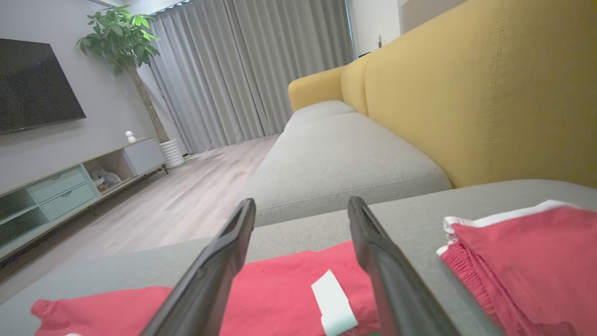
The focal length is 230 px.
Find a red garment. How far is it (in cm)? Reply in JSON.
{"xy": [521, 260], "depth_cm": 17.4}
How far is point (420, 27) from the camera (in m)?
0.706
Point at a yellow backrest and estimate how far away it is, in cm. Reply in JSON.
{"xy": [482, 82], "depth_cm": 41.6}
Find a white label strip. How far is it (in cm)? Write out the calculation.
Location: (338, 320)
Opposite edges: (319, 308), (346, 296)
Apparent size = √((346 - 319)² + (308 - 296)²) = 30 px
Physical size ≈ 2.5 cm
Distance from the camera = focal length × physical size / apparent size = 230 × 2.5 / 30 = 19.2 cm
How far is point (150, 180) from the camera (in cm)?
282.5
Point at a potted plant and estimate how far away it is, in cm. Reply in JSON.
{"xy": [119, 40], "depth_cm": 244.9}
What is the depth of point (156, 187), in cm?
244.3
